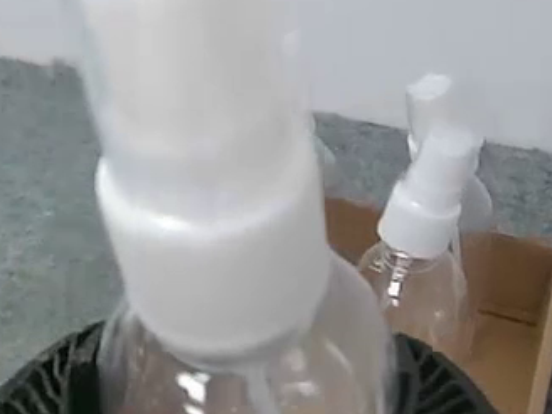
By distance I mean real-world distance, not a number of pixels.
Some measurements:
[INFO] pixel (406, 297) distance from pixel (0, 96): 43.1 cm
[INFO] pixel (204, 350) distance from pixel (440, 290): 23.4 cm
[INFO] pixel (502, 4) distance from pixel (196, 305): 45.6 cm
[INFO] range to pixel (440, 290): 32.1 cm
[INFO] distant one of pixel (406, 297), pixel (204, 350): pixel (406, 297)
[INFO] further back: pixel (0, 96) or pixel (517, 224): pixel (0, 96)
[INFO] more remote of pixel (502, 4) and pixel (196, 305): pixel (502, 4)
